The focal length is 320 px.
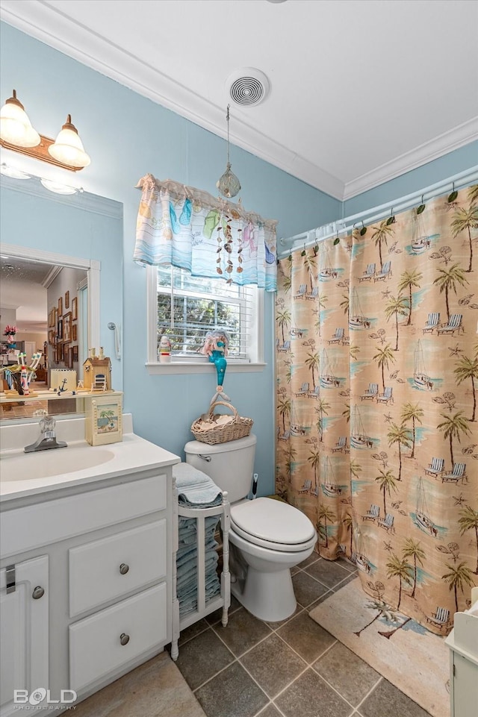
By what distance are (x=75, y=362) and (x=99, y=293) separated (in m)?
0.34

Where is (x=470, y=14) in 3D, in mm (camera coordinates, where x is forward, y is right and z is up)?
(1349, 964, 1431)

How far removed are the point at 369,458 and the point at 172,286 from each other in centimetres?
143

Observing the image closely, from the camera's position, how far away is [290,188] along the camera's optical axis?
2.36 meters

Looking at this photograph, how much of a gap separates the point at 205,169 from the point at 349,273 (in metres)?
1.03

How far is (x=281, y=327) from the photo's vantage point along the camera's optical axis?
226 centimetres

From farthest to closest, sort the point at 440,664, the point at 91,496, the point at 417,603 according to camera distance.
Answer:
the point at 417,603
the point at 440,664
the point at 91,496

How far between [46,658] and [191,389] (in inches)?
46.7

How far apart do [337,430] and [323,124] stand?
72.5 inches

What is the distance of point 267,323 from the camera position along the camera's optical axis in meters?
2.27

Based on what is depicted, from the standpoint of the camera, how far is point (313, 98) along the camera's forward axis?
1766 millimetres

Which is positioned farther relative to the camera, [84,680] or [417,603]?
[417,603]

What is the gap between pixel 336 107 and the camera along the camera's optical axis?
1.84m

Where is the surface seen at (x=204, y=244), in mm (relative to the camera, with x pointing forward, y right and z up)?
(1839, -197, 647)

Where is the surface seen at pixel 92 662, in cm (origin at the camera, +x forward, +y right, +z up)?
(107, -48, -100)

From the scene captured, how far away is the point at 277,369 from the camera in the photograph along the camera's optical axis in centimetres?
230

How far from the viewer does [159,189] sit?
1657 mm

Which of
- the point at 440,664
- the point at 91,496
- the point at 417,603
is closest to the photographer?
the point at 91,496

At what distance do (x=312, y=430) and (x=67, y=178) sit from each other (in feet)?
6.15

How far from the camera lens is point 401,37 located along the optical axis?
1444 mm

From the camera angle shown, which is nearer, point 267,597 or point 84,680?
point 84,680

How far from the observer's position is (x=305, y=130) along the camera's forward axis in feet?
6.59
